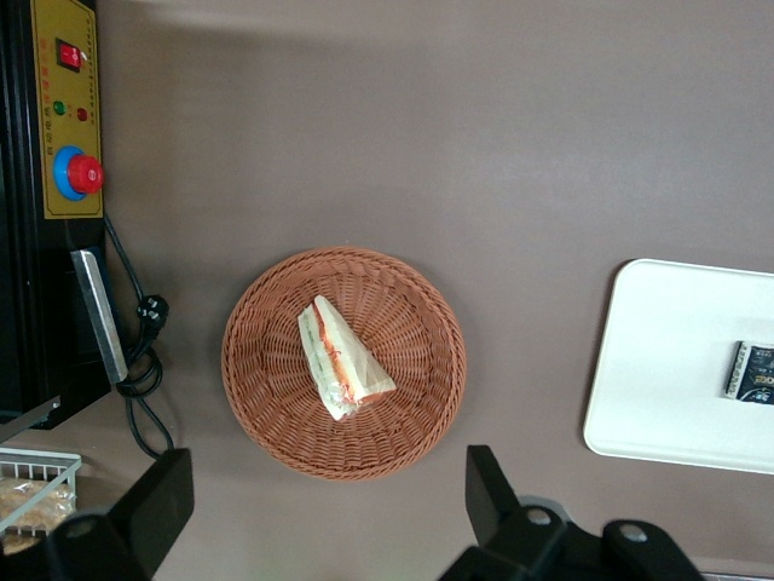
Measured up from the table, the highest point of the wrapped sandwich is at 127 millimeters.
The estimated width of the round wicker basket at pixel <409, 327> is 288 millimeters.
